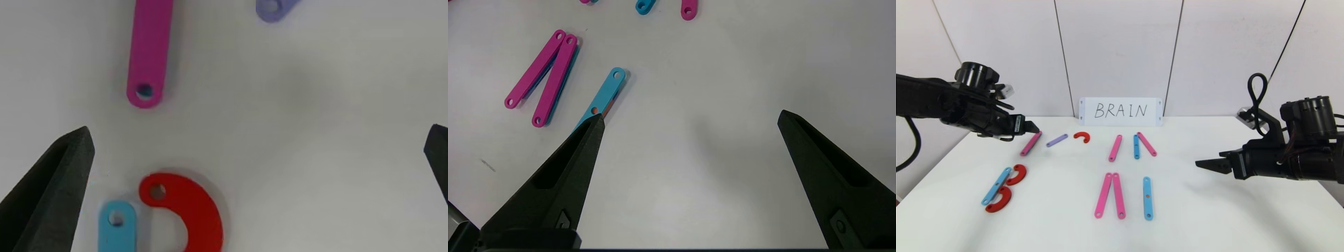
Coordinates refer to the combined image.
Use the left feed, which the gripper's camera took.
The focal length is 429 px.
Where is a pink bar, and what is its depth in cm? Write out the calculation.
Location: (154, 8)
Edge pixels: (135, 12), (171, 16)
Span in the image = √((171 − 135)² + (16 − 12)²) = 36 px
Physical span ≈ 2.0 cm
Depth = focal length × physical span / span in the image = 429 × 2.0 / 36 = 23.8 cm
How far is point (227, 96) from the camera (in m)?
0.248
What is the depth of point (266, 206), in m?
0.251
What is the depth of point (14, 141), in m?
0.242
